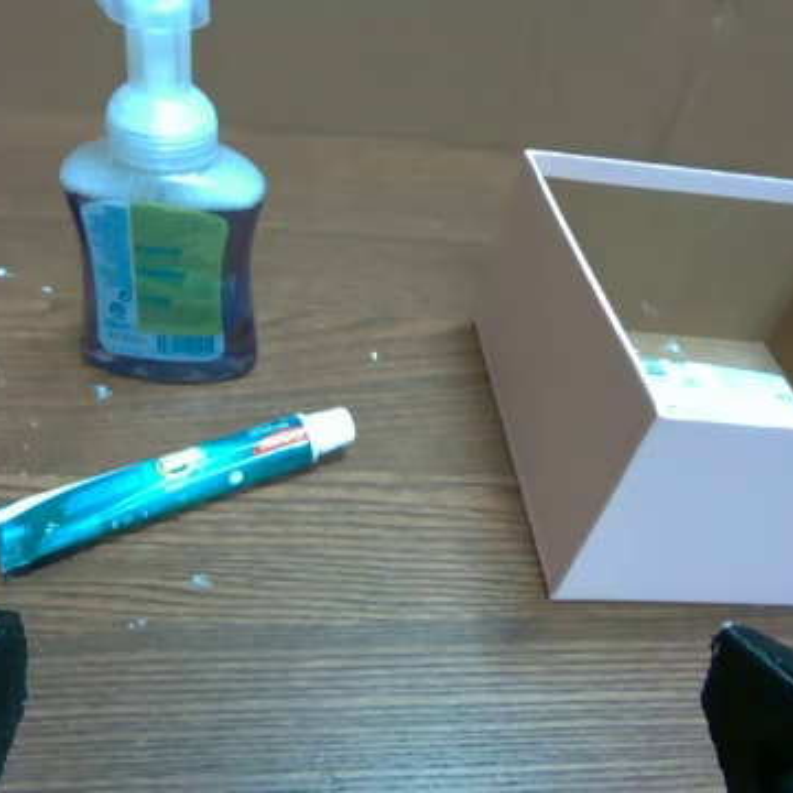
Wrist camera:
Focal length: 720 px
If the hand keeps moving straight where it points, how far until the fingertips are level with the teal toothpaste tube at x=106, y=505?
0.154 meters

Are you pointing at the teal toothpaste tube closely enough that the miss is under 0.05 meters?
nope

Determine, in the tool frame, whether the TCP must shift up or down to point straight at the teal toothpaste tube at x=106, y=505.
down

